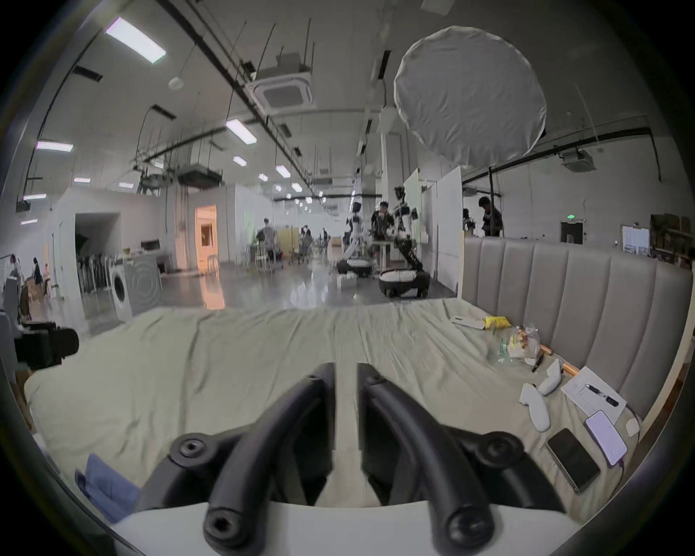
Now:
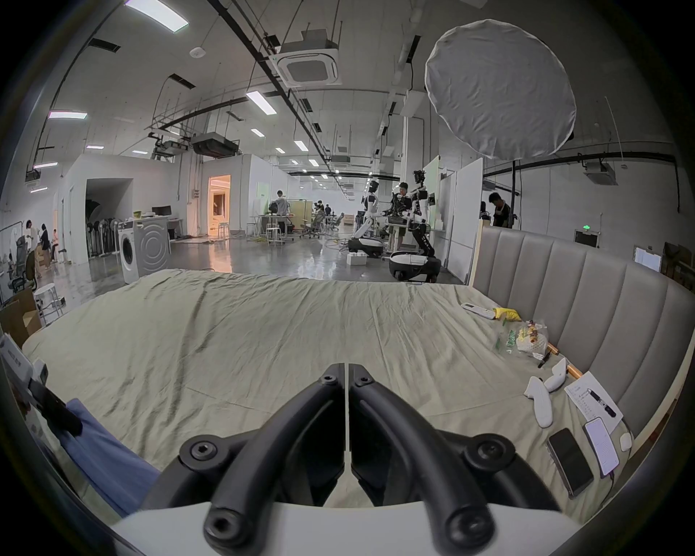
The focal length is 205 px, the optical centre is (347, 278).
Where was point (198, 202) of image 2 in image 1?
[186, 235]
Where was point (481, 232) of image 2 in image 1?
[464, 244]
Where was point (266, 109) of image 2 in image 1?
[246, 138]
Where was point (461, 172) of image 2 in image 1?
[441, 182]
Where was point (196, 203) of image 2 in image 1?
[183, 236]
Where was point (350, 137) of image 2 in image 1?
[330, 158]
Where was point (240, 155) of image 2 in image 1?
[224, 185]
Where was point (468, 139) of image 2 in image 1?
[442, 151]
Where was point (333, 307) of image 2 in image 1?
[323, 337]
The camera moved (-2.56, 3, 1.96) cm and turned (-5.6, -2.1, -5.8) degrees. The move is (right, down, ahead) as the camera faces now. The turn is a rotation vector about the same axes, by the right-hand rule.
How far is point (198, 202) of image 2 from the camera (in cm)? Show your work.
Same point in image 1: (186, 235)
Lens distortion: too large to triangulate
Estimated depth ≈ 595.0 cm
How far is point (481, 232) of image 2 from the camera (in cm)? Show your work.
Same point in image 1: (464, 244)
Lens distortion: too large to triangulate
Estimated depth ≈ 93.5 cm
